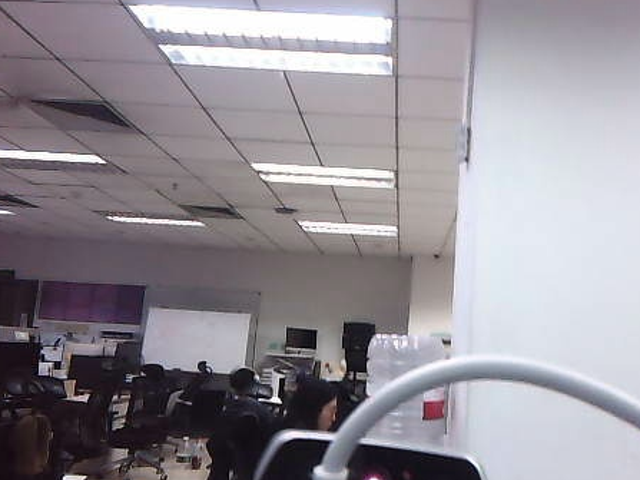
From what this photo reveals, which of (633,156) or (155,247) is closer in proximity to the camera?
(633,156)

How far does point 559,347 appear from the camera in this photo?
5.418 ft

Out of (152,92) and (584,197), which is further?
(152,92)

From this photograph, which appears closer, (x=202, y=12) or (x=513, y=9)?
(x=513, y=9)

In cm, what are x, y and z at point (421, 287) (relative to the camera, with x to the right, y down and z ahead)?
(82.6, 38.5, 524.1)

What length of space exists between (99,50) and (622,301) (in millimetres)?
2626

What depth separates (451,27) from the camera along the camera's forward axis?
2715 mm

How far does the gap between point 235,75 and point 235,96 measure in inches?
8.67

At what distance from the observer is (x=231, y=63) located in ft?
10.29

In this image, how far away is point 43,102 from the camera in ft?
12.52

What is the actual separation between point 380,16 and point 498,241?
4.416 ft

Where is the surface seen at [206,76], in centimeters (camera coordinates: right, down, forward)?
(-56.2, -81.8, 334.7)

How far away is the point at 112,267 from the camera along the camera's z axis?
5791 mm

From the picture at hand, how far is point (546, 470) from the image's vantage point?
158.0 cm

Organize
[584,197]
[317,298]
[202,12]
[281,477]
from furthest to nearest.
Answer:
[317,298] → [202,12] → [584,197] → [281,477]

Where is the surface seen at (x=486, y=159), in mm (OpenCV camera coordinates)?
(479, -232, 1844)

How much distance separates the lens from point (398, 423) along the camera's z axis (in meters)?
1.88

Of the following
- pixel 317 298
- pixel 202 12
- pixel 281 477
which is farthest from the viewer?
pixel 317 298

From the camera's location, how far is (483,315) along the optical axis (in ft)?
5.66

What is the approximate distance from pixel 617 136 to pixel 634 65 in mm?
236

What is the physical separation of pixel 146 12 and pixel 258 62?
524mm

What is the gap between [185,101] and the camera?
3627 millimetres

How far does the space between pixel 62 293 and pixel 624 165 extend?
5.00 meters
